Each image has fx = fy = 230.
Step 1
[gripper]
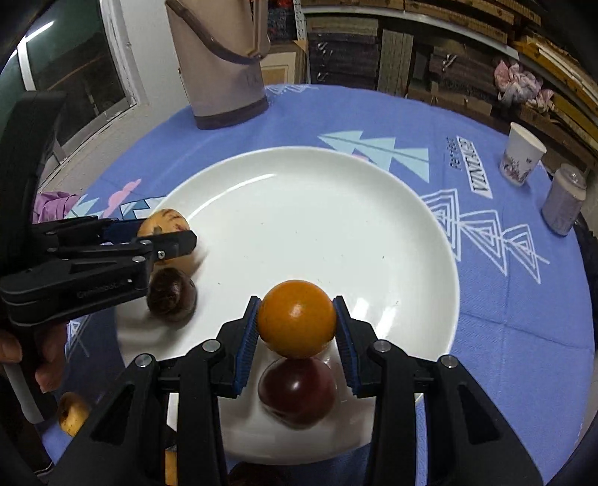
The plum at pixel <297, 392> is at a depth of 89 mm.
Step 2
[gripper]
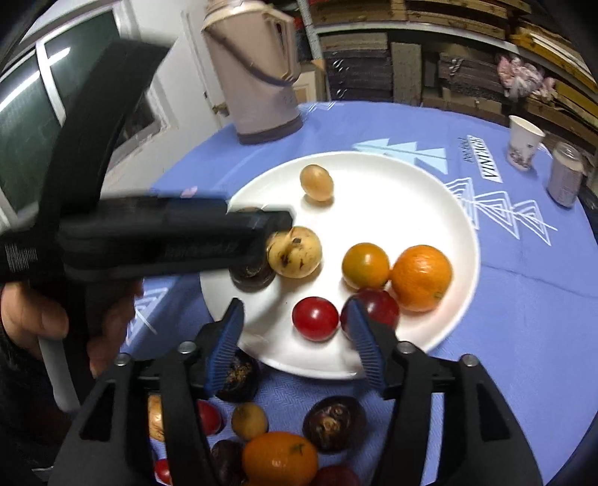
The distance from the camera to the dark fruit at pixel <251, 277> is 191 mm.
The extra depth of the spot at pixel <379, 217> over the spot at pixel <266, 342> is 68 mm.
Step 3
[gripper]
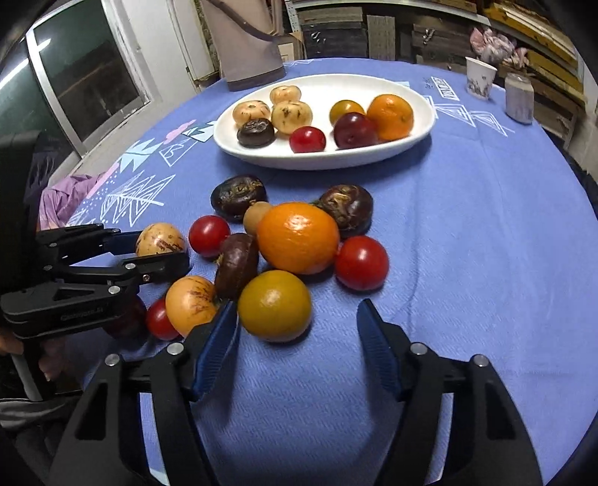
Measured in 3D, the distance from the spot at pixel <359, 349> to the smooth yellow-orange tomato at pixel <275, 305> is 52 mm.
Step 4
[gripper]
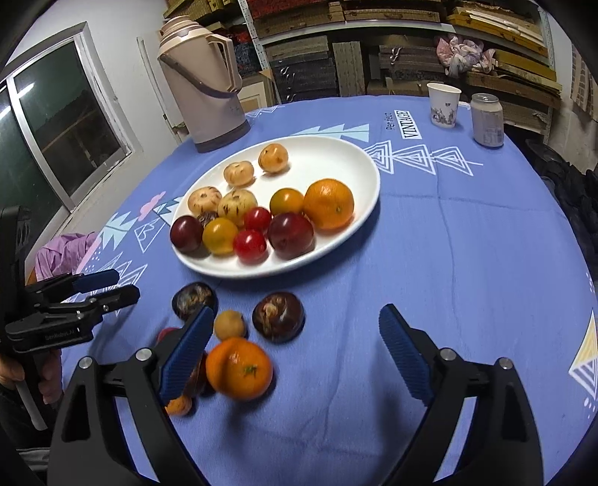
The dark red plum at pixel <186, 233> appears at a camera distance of 211 mm.
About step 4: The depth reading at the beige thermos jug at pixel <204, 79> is 381 mm.
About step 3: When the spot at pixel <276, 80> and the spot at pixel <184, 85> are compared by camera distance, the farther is the spot at pixel <184, 85>.
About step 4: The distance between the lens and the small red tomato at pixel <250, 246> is 205 mm.
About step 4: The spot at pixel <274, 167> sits 304 mm from the camera.
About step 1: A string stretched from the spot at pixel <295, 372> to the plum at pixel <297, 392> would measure 10 mm.
